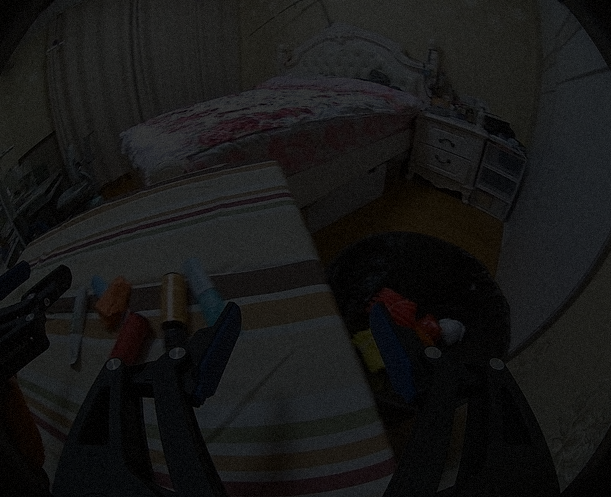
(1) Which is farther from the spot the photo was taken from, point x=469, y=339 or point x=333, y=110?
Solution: point x=333, y=110
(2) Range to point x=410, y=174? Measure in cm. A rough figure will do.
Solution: 163
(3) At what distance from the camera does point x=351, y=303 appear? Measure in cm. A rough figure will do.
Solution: 31
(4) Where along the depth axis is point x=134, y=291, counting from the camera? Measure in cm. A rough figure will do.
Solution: 20
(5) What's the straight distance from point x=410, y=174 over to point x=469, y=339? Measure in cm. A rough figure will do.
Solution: 161
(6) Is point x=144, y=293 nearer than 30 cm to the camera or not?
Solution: yes
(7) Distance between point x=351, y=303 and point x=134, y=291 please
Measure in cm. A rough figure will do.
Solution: 27
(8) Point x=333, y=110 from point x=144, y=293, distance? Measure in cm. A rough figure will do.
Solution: 97
